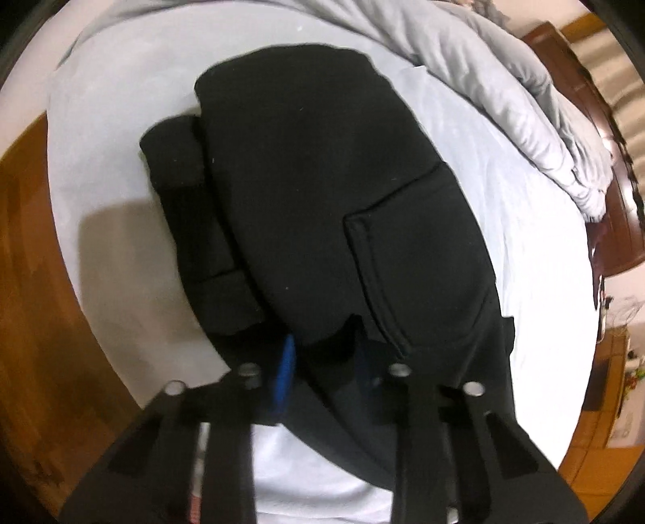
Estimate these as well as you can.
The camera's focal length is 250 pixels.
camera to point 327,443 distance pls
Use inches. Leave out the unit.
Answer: 4.4
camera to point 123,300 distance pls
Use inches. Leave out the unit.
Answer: 4.1
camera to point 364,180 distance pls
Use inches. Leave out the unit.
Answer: 4.9
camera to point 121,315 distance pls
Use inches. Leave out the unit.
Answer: 4.0
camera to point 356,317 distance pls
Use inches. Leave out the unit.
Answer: 4.6
